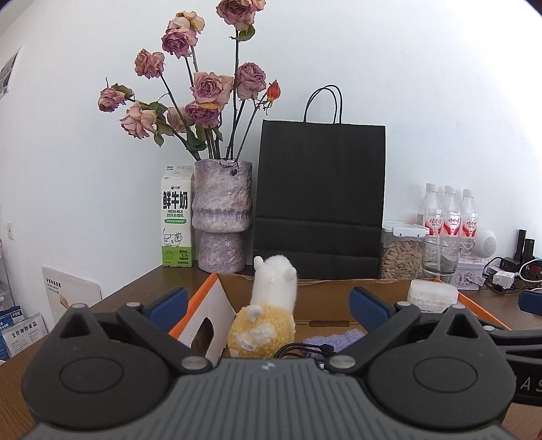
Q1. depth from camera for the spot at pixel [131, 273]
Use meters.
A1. around 0.687 m

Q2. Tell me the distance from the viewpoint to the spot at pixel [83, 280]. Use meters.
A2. around 0.730 m

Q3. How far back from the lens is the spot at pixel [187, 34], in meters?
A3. around 0.325 m

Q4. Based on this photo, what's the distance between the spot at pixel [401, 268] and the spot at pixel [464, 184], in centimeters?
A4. around 31.7 cm

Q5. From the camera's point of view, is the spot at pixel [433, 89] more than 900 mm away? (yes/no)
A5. no

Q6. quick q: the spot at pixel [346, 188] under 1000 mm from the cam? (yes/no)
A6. yes

